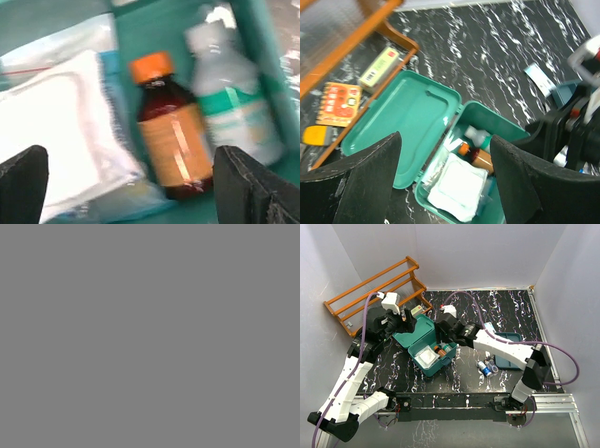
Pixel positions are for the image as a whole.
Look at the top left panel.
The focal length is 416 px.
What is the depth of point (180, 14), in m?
0.298
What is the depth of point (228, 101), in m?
0.263
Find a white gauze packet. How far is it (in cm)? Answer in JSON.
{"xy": [41, 129], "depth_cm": 26.5}
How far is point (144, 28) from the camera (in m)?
0.305
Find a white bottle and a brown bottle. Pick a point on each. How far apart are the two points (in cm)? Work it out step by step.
White bottle: at (236, 113), depth ≈ 26.3 cm
Brown bottle: at (170, 135), depth ≈ 27.1 cm
Gap in the image plane ≈ 4.3 cm
Depth gap = 27.1 − 26.3 = 0.8 cm
Total distance = √(gap in the image plane² + depth gap²) = √(4.3² + 0.8²) = 4.4 cm
